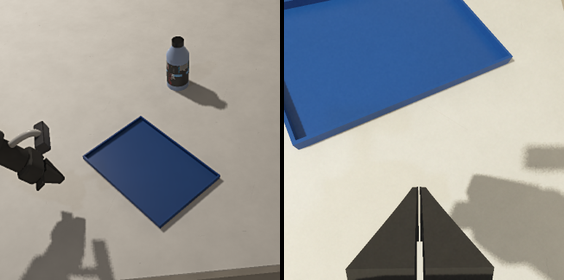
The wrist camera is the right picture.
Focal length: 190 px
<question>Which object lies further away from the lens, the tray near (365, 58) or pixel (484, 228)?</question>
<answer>the tray near (365, 58)</answer>
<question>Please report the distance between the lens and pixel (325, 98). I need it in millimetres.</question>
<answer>185 mm</answer>
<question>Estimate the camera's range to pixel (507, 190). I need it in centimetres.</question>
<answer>18.1 cm</answer>
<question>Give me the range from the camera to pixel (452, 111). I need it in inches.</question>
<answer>8.1 in</answer>
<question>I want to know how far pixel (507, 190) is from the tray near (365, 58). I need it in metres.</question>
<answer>0.204 m</answer>
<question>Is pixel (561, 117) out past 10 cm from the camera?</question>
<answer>yes</answer>
